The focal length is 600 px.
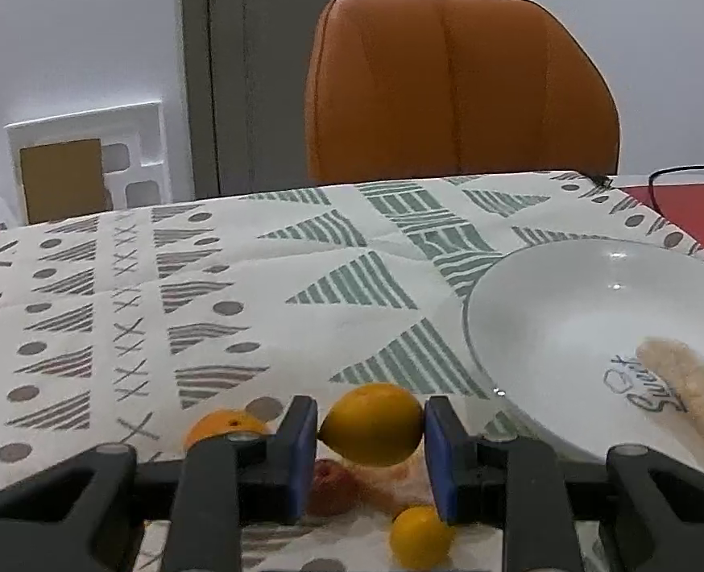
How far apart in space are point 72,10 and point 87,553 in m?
1.672

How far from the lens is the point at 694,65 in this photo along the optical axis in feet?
3.092

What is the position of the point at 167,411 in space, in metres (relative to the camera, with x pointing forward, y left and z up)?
(0.276, 0.089, -0.061)

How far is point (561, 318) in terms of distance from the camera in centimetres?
33.9

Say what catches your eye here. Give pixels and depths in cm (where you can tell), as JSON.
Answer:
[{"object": "lemon", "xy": [372, 424], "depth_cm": 14.4}, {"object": "reddish fruit", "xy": [331, 483], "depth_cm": 23.2}, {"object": "patterned tablecloth", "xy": [97, 294], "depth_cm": 37.4}, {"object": "pale beige elongated fruit", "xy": [701, 399], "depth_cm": 25.9}, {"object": "small yellow citrus", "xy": [420, 536], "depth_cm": 20.7}, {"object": "orange", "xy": [224, 427]}]

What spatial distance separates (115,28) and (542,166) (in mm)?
1209

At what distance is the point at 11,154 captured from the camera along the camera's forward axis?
57.87 inches

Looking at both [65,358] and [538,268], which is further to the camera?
[538,268]

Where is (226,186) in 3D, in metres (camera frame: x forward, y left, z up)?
(1.730, 0.371, 0.292)

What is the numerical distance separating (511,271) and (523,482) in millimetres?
263

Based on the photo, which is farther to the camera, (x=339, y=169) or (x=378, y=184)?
(x=339, y=169)

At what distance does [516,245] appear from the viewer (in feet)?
1.428

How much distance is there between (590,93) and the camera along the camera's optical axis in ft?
2.574

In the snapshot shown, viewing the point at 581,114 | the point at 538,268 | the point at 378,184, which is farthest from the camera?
the point at 581,114

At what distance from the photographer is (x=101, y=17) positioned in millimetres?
1395

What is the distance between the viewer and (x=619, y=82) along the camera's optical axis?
3.849 feet

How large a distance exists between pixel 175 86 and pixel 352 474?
153.1 cm

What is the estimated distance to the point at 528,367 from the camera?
0.994ft
